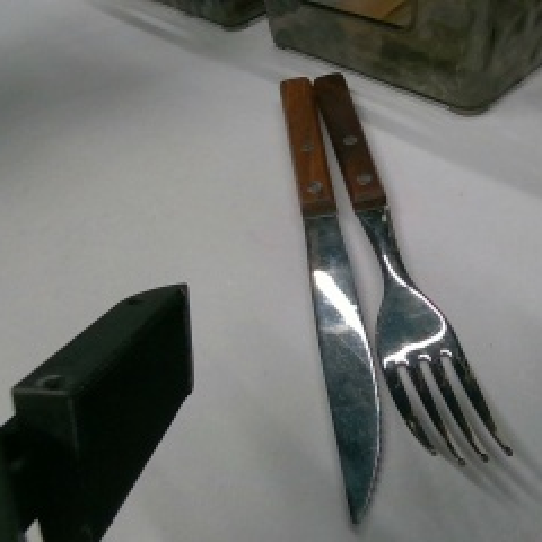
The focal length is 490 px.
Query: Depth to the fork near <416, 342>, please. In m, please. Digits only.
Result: 0.146
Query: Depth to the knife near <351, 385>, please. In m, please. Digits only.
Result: 0.138
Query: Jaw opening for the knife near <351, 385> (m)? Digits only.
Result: 0.013
